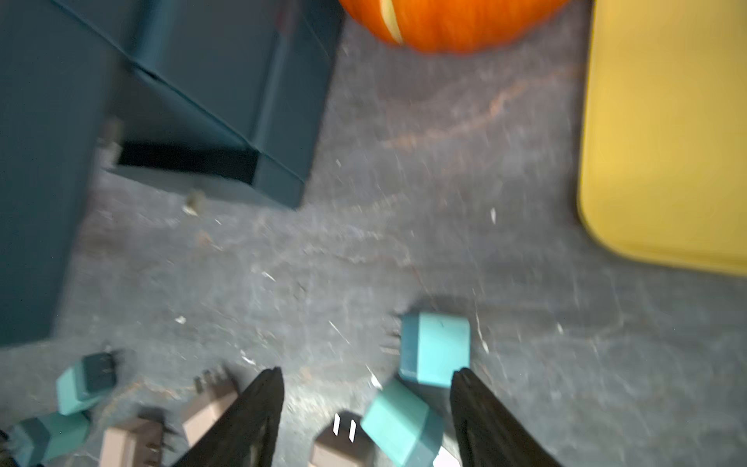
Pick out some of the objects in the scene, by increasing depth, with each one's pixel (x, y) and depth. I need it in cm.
1. teal plug adapter: [401, 424], 15.9 cm
2. teal plug adapter: [433, 346], 17.2 cm
3. beige plug adapter: [342, 443], 19.0 cm
4. beige plug adapter: [216, 394], 22.1 cm
5. beige plug adapter: [135, 442], 23.8 cm
6. teal plug adapter: [85, 383], 27.4 cm

